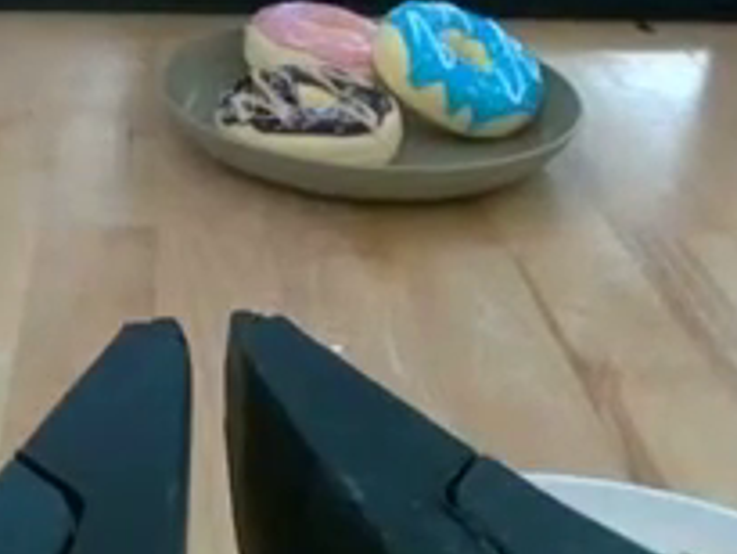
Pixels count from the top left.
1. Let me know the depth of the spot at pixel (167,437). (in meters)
0.080 meters
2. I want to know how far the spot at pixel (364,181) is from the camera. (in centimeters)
52.6 centimeters
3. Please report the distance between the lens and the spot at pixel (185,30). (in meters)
0.733 meters
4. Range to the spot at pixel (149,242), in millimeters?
488 millimeters
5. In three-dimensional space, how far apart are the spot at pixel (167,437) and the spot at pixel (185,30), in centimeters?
68.2 centimeters
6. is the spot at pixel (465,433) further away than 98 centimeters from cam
No
